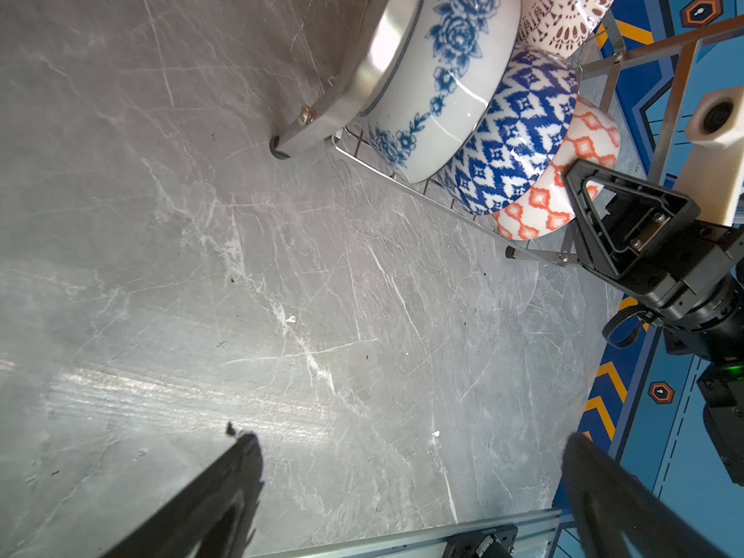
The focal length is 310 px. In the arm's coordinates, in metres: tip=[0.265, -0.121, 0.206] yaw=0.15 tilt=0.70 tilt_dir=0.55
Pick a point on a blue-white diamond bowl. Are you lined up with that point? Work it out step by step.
Blue-white diamond bowl: at (515, 130)
Spot straight below the gripper: (255, 299)
Offset right in the picture ~ 0.123 m
Offset up in the picture ~ 0.109 m
Picture right, in the arm's axes = (cos(yaw), sin(yaw)) = (cos(0.15), sin(0.15)) = (0.989, 0.149)
Picture up, in the arm's axes = (-sin(yaw), cos(yaw)) = (-0.149, 0.989)
Move = offset right * picture right + offset up * picture up = 0.123 * (0.989, 0.149) + 0.109 * (-0.149, 0.989) = (0.105, 0.126) m
New position = tip + move = (0.265, -0.121) + (0.105, 0.126) = (0.370, 0.005) m
Distance to move = sqrt(0.105**2 + 0.126**2) = 0.164 m
Lined up (within 0.02 m)? 0.164 >= 0.02, so no
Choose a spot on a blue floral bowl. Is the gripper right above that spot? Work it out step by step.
Blue floral bowl: at (439, 87)
Spot straight below the gripper: (255, 299)
Offset right in the picture ~ 0.061 m
Offset up in the picture ~ 0.119 m
Picture right, in the arm's axes = (cos(yaw), sin(yaw)) = (cos(0.15), sin(0.15)) = (0.989, 0.149)
Picture up, in the arm's axes = (-sin(yaw), cos(yaw)) = (-0.149, 0.989)
Move = offset right * picture right + offset up * picture up = 0.061 * (0.989, 0.149) + 0.119 * (-0.149, 0.989) = (0.043, 0.127) m
New position = tip + move = (0.265, -0.121) + (0.043, 0.127) = (0.308, 0.006) m
Distance to move = sqrt(0.043**2 + 0.127**2) = 0.134 m
Lined up (within 0.02 m)? 0.134 >= 0.02, so no
